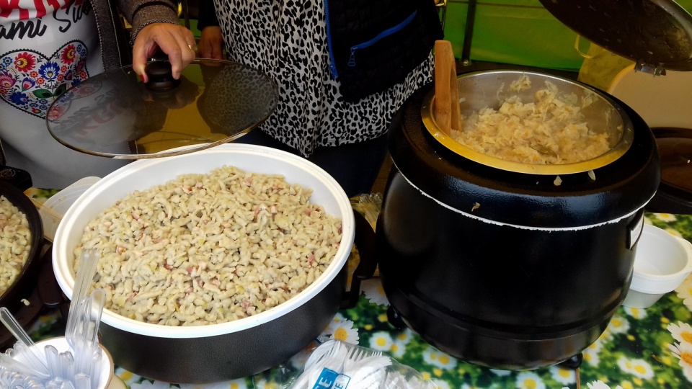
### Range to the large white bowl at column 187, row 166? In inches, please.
43.2

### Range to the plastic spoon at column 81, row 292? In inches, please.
29.8

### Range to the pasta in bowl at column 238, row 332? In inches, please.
31.1

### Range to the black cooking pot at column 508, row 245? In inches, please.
30.3

